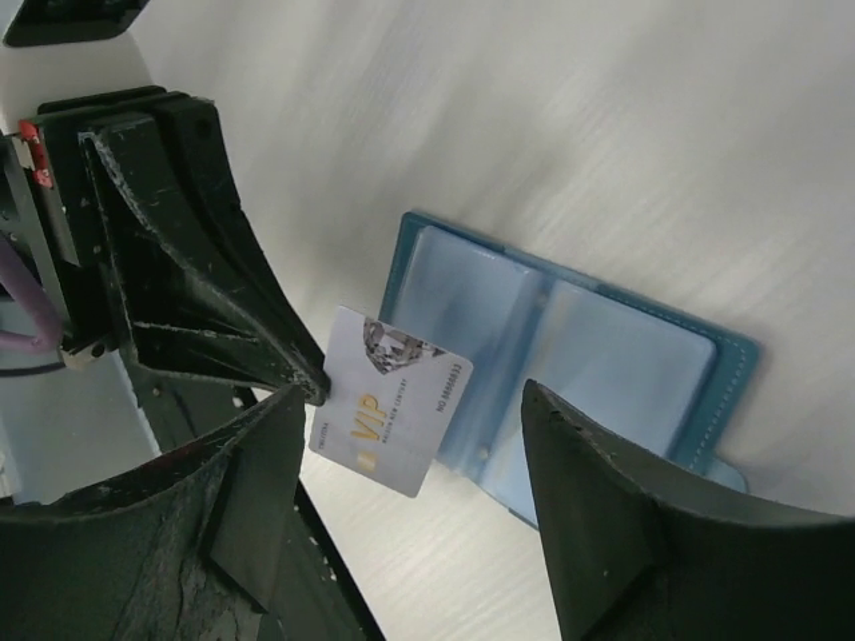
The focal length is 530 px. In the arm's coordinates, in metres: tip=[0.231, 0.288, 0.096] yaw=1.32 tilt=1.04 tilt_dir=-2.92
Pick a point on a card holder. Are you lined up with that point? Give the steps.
Card holder: at (657, 374)
Going straight down, the gripper lands at: (530, 376)
Gap right in the picture ≈ 0.048 m
Gap up in the picture ≈ 0.004 m
Picture right, in the arm's axes = (cos(yaw), sin(yaw)) = (cos(1.32), sin(1.32)) = (0.248, 0.969)
Picture up, in the arm's axes = (-sin(yaw), cos(yaw)) = (-0.969, 0.248)
Move = gap right × picture right + gap up × picture up = 0.048 × (0.248, 0.969) + 0.004 × (-0.969, 0.248) = (0.008, 0.048) m
Target = tip + move = (0.231, 0.288) + (0.008, 0.048) = (0.239, 0.336) m
Distance to move = √(0.008² + 0.048²) = 0.049 m
Lined up (within 0.02 m)? 0.049 ≥ 0.02, so no
